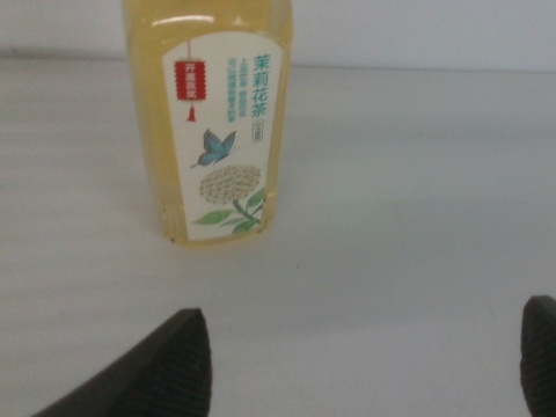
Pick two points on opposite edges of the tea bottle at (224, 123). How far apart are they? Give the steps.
Real size ≈ 6.0 cm
Opposite edges: (140, 123), (282, 123)
Size in the image = 282 - 140 = 142 px
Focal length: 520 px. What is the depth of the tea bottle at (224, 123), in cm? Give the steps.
Distance = focal length · real size / size in the image = 520 · 6.0 / 142 = 22.0 cm
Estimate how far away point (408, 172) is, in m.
0.363
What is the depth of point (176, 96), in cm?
20.8
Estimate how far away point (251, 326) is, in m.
0.263
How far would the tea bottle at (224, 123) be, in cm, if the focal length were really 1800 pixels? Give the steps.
Distance = focal length · real size / size in the image = 1800 · 6.0 / 142 = 76.1 cm
